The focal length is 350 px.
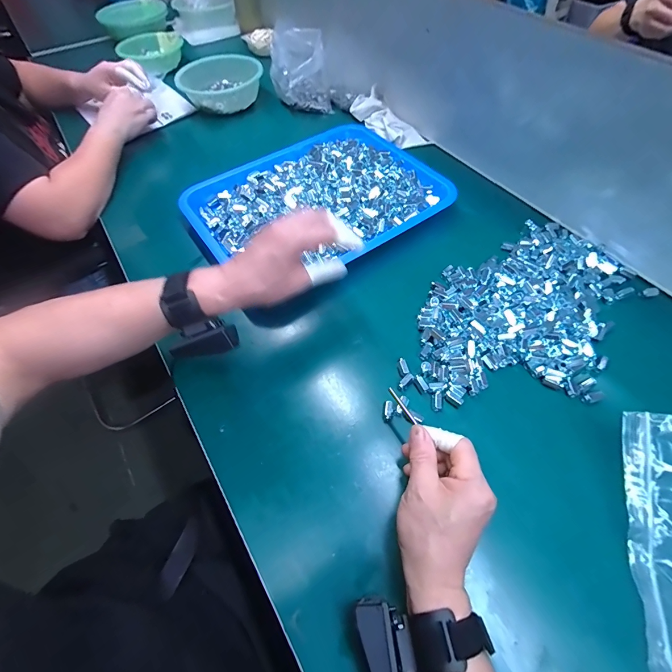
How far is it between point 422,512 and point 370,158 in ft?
1.842

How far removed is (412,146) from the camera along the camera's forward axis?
0.697 m

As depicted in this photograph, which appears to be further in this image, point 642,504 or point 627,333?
point 627,333

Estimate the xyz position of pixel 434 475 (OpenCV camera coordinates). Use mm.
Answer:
(87, 122, 309)

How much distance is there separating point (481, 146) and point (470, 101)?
74mm

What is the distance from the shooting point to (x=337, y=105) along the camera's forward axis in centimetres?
79.0

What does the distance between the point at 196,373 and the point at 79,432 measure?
931 millimetres

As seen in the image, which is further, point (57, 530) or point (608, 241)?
point (57, 530)

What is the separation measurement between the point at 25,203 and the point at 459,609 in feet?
2.451

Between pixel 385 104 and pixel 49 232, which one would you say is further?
pixel 385 104

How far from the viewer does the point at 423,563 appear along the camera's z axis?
27.4 centimetres

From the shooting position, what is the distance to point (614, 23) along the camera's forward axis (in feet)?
2.452

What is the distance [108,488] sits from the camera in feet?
3.396

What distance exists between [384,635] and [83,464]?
3.621 feet

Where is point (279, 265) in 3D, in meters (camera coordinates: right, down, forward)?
(-0.057, -0.072, 0.358)

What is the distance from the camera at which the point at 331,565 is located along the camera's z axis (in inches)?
13.04

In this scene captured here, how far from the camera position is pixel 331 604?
12.31 inches

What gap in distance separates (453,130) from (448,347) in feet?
1.525

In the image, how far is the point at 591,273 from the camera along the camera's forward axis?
49.0cm

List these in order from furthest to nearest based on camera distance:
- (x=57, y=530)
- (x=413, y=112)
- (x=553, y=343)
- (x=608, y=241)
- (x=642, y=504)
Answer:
1. (x=57, y=530)
2. (x=413, y=112)
3. (x=608, y=241)
4. (x=553, y=343)
5. (x=642, y=504)

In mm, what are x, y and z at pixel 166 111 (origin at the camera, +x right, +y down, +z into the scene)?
(-390, -519, 817)

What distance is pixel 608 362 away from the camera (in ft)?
1.371

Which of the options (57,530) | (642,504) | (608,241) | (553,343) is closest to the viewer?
(642,504)
